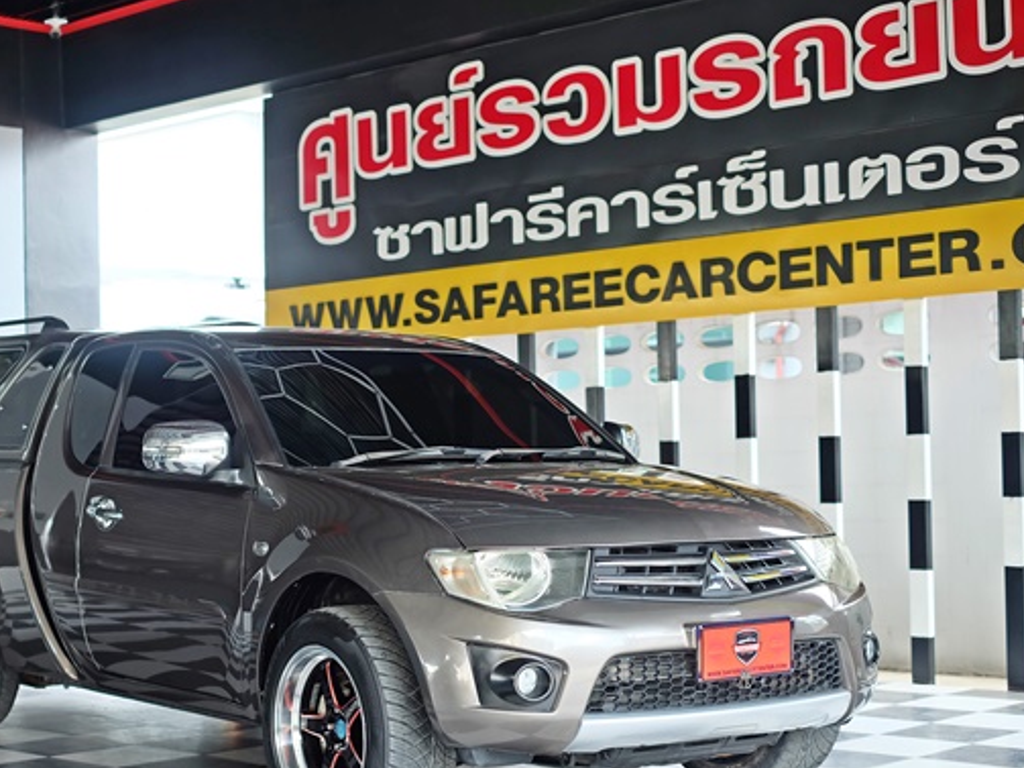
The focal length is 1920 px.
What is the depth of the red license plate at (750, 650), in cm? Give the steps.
Edges: (697, 654), (793, 646)
Actual size: about 26.8 cm
Apparent size = sqrt((793 - 697)^2 + (654 - 646)^2) = 96 px
Depth = focal length * actual size / apparent size = 1920 * 26.8 / 96 = 536.0 cm
